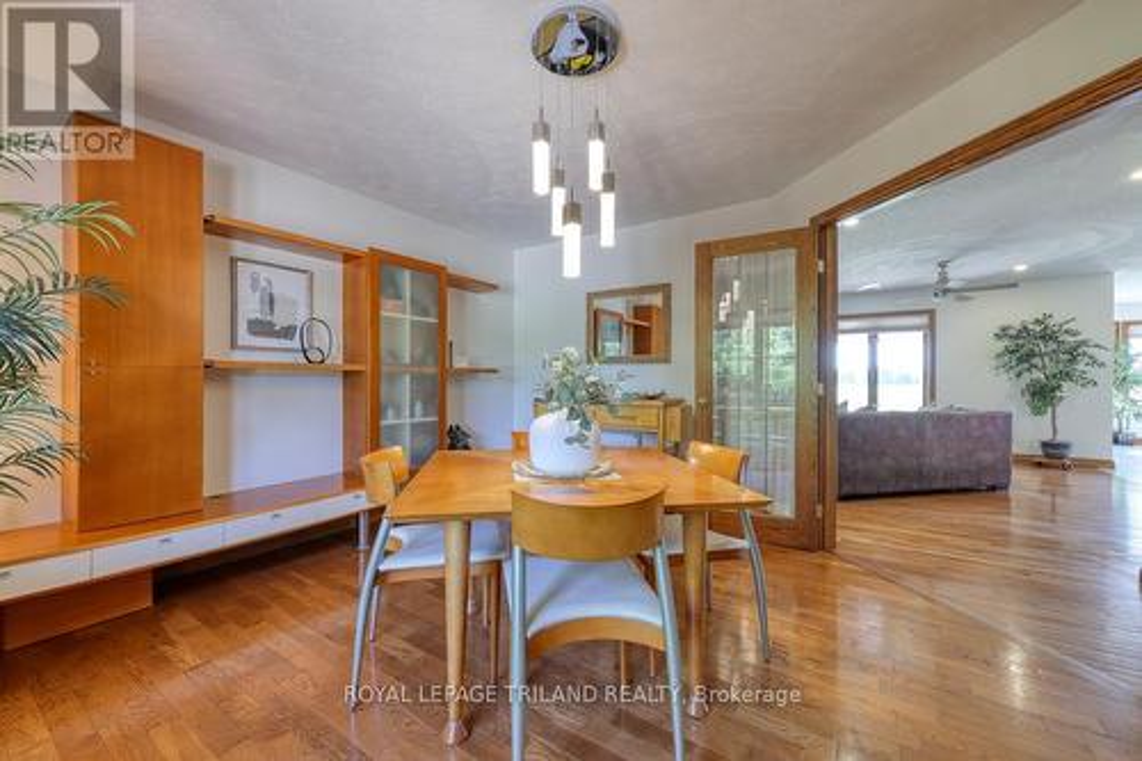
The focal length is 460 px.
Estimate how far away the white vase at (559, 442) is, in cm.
175.2
